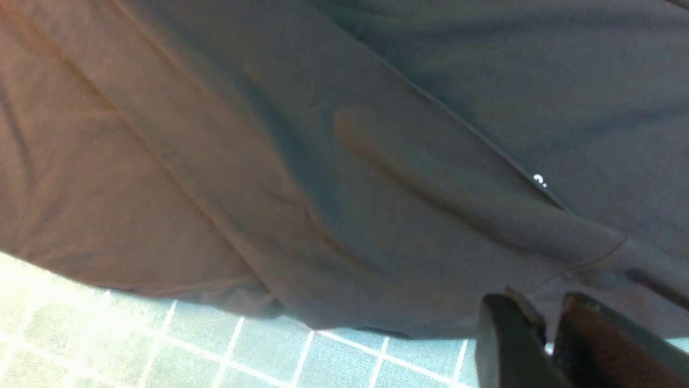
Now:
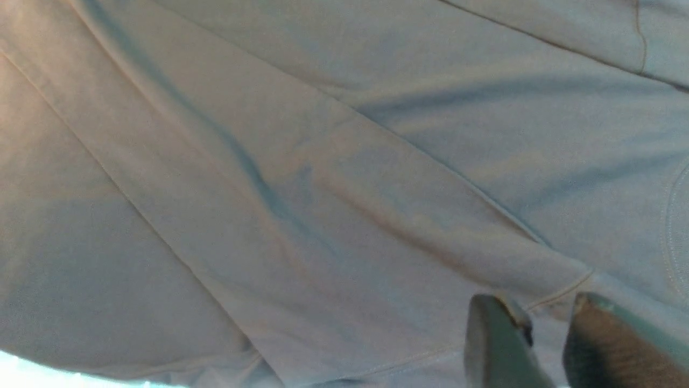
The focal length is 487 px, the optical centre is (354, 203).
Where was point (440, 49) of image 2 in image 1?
out of view
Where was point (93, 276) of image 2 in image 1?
[124, 197]
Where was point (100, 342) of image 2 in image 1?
[132, 260]
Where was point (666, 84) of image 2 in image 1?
out of view
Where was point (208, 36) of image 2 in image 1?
out of view
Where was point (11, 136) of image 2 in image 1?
[40, 54]
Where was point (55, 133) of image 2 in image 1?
[83, 53]
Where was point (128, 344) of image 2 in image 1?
[158, 263]
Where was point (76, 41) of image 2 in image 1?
out of view
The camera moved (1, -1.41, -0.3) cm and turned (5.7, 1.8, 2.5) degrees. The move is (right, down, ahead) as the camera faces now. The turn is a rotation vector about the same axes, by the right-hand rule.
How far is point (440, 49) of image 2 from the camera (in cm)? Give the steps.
In image 1: out of view, so can't triangulate
Depth ~ 38.6 cm
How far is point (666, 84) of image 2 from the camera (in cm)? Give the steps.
In image 1: out of view, so can't triangulate
Depth ~ 36.6 cm
